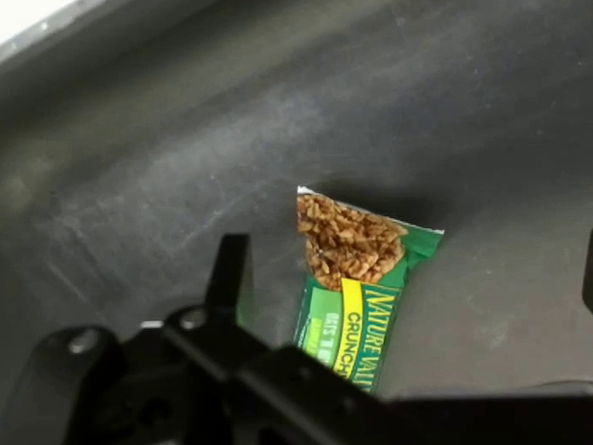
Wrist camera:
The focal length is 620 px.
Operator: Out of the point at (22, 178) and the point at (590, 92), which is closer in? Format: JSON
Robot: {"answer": "point at (590, 92)"}
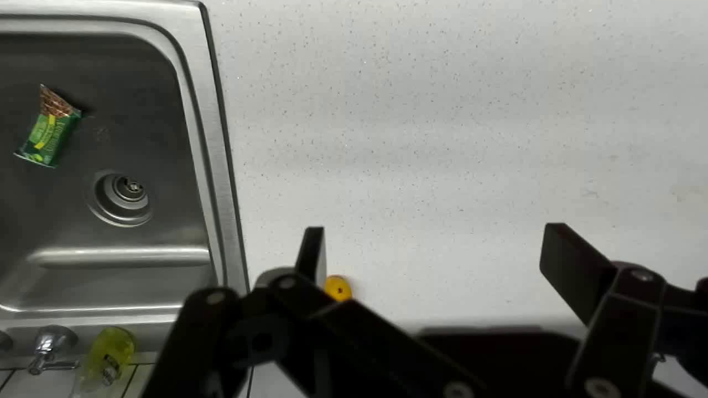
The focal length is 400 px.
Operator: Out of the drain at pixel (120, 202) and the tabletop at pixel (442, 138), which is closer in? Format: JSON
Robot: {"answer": "tabletop"}
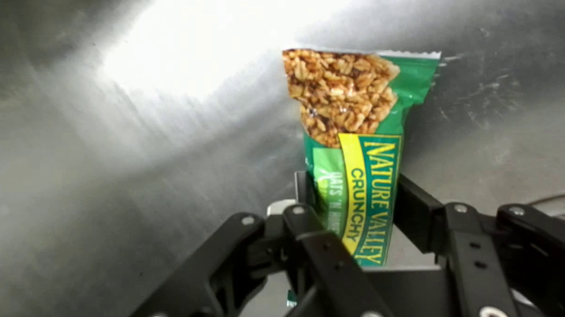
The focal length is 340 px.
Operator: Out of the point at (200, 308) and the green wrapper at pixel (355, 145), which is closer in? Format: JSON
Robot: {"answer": "point at (200, 308)"}
